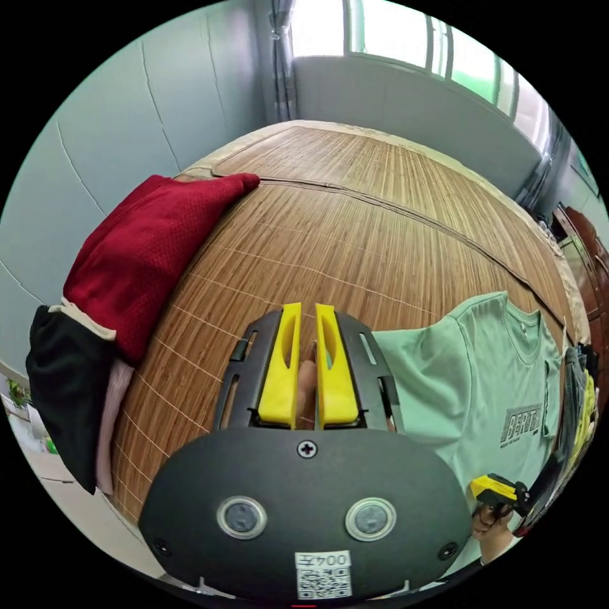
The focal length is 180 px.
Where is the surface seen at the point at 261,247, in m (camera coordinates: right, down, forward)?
(-0.065, -0.090, 0.238)

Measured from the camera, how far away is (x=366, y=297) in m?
0.21

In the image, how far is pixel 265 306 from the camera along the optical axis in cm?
20.2

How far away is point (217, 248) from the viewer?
0.787ft

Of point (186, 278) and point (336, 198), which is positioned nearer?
point (186, 278)

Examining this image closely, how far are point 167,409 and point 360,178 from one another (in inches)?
20.88

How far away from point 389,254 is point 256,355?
23.5cm

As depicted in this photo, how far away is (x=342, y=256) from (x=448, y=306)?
6.58 inches

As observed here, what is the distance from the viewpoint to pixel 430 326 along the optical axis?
180 millimetres

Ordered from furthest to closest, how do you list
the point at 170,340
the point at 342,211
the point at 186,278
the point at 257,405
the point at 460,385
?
the point at 342,211, the point at 186,278, the point at 170,340, the point at 460,385, the point at 257,405

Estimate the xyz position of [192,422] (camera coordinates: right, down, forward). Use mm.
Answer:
(-124, 120, 148)

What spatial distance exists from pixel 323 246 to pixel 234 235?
0.453ft

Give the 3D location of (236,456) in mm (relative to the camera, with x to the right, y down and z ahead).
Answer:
(-22, 45, 42)

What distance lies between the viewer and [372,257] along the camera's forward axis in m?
0.23

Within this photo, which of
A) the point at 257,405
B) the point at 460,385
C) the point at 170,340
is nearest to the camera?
the point at 257,405

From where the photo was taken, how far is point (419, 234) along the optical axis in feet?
0.85

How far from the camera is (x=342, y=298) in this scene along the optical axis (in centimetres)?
20.7

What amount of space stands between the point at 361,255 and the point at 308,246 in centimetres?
7.5

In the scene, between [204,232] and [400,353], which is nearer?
[400,353]

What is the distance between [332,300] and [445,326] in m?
0.14

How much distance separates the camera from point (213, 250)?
23.8cm

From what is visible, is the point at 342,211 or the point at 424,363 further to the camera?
the point at 342,211

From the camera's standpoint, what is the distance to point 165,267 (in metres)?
0.18
